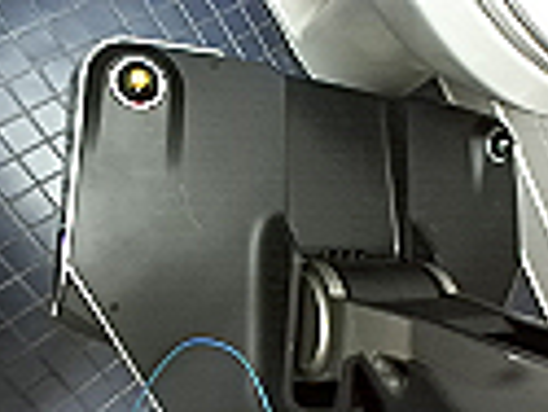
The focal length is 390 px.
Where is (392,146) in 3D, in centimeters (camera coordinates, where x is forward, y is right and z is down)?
(58.6, 17.9, -8.9)

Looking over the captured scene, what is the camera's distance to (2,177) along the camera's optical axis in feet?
1.910

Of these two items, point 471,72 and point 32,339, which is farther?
point 32,339

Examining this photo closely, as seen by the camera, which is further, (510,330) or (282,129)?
(282,129)

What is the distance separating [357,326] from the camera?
35.1 cm

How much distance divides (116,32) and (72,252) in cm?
43.3

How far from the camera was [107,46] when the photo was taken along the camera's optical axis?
0.418 metres

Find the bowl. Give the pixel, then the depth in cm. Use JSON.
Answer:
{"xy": [458, 46], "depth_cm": 44.5}

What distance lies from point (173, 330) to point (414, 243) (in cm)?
34.1

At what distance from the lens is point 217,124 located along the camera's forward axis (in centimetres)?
45.8

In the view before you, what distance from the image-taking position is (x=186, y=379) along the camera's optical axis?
1.321ft

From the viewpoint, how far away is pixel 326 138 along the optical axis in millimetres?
557

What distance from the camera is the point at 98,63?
413mm

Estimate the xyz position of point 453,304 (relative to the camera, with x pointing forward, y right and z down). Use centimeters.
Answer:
(37.8, 17.8, 9.8)

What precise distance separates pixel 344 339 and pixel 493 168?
16.66 inches

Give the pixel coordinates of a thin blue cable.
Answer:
[203, 339]

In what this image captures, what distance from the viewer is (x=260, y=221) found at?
0.460 metres

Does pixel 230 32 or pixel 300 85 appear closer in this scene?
pixel 300 85

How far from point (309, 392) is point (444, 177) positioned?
1.185 ft
